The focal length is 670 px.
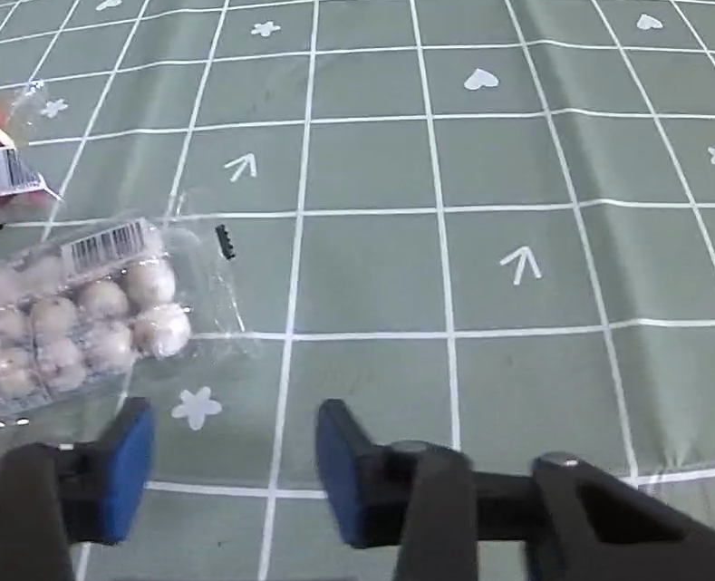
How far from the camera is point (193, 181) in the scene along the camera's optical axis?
0.787ft

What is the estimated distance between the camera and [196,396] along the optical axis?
7.34 inches

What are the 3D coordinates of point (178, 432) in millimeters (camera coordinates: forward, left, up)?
(180, 48, -40)

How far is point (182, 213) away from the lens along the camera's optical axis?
230mm

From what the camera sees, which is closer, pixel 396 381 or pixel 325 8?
pixel 396 381

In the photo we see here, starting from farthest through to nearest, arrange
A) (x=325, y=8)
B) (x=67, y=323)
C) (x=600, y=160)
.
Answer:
(x=325, y=8), (x=600, y=160), (x=67, y=323)

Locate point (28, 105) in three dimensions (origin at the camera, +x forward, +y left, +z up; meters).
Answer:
(0.281, 0.151, 0.086)

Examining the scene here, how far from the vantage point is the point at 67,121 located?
0.269 meters

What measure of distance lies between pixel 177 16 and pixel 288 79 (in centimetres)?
9.0

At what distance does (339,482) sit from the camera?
0.356 feet

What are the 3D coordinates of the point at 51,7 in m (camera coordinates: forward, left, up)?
(0.343, 0.174, 0.166)

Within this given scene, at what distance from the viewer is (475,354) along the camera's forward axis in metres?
0.191

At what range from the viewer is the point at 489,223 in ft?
0.721

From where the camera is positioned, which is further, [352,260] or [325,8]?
[325,8]

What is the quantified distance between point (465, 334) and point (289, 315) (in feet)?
0.172

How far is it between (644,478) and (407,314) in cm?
8.4

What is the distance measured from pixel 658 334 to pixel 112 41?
0.280 metres

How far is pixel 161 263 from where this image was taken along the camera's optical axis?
0.652 ft

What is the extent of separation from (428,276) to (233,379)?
0.066 metres

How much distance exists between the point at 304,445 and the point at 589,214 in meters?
0.121

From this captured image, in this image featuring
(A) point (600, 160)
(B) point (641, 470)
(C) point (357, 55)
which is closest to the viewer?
(B) point (641, 470)

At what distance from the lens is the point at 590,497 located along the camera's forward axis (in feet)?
0.277

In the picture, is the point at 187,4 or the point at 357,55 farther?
the point at 187,4
